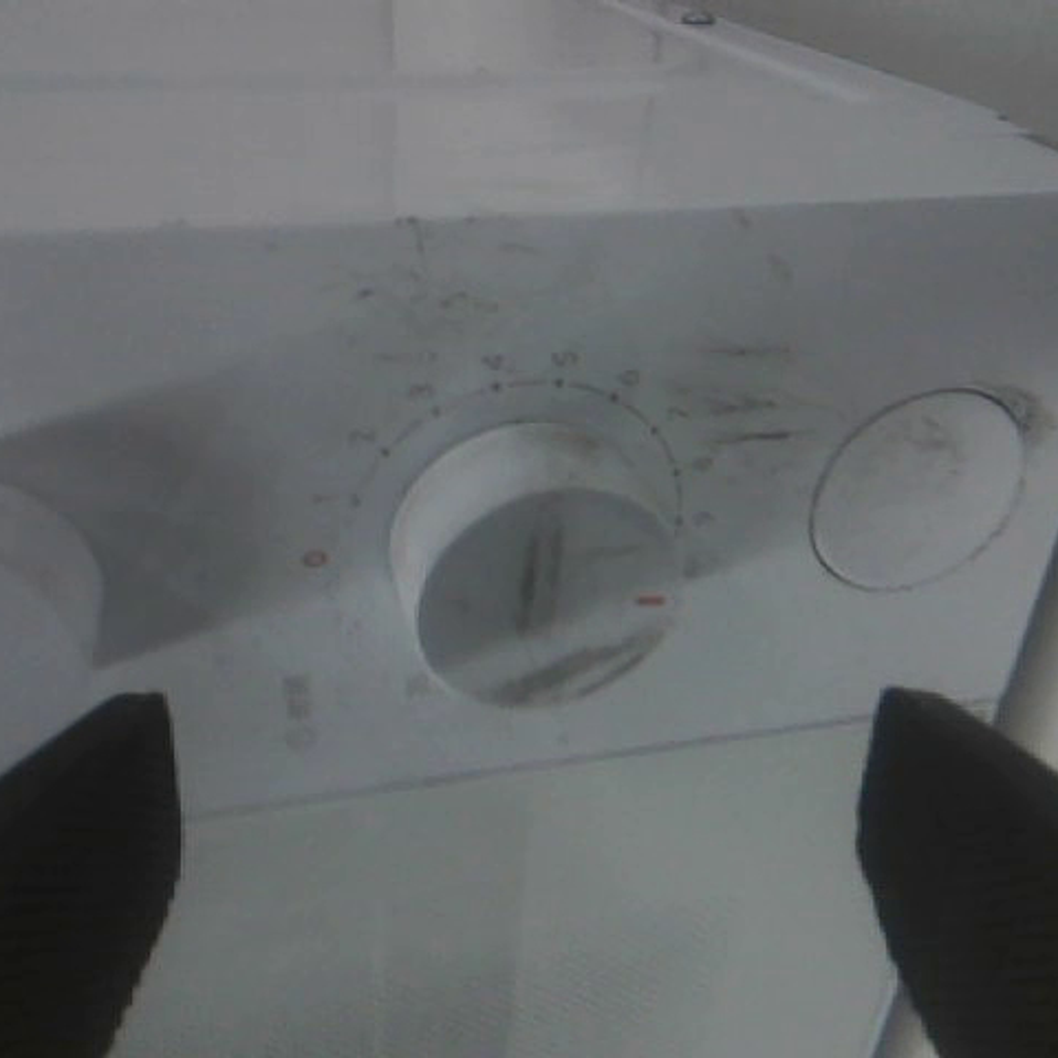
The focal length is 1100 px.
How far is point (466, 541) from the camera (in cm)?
13.2
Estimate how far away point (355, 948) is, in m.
0.19
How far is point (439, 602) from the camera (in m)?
0.14
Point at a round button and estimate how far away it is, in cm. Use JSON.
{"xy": [918, 492], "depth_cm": 16.6}
